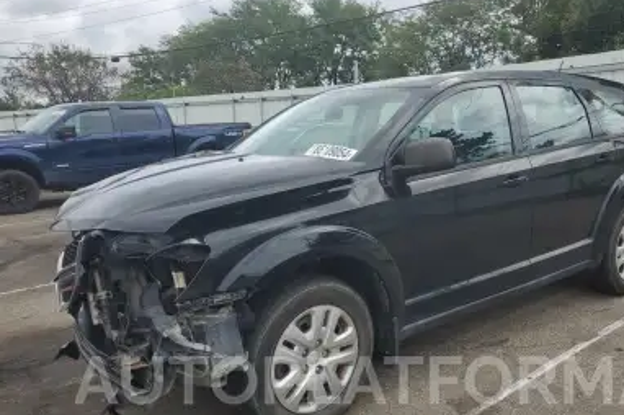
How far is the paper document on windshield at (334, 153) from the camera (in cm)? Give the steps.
Endpoints: (308, 148), (355, 154)
Physical size ≈ 26.2 cm
Apparent size = sqrt((355 - 308)^2 + (154 - 148)^2) = 47 px
Focal length ≈ 650 px
Distance from the camera = focal length * physical size / apparent size = 650 * 26.2 / 47 = 362.3 cm
